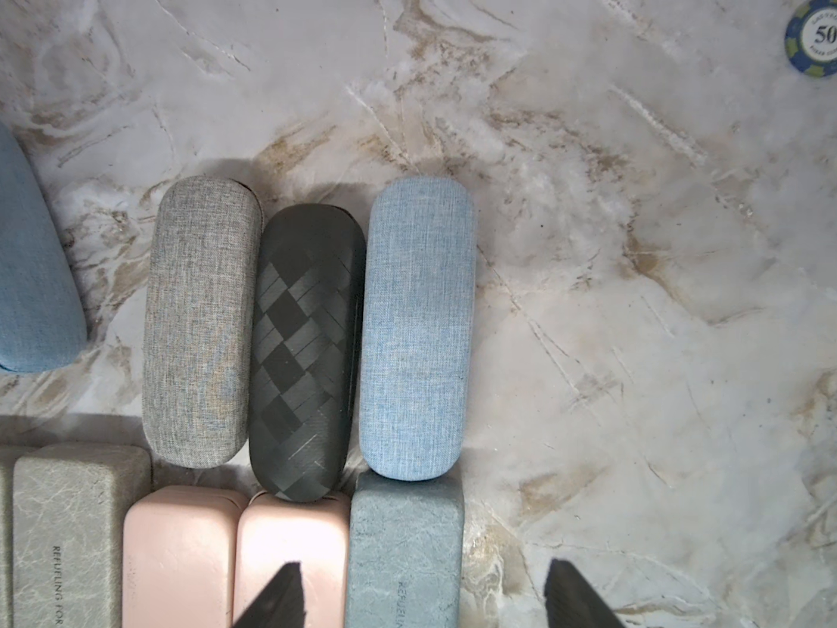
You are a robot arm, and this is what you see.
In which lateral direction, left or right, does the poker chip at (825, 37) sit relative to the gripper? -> I'm going with right.
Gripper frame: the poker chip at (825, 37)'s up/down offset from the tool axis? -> 13.7 cm up in the tool frame.
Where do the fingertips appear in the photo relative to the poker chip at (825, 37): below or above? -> In the photo, the fingertips are below the poker chip at (825, 37).
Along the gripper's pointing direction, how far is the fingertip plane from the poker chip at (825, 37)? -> Looks like 21.8 cm.
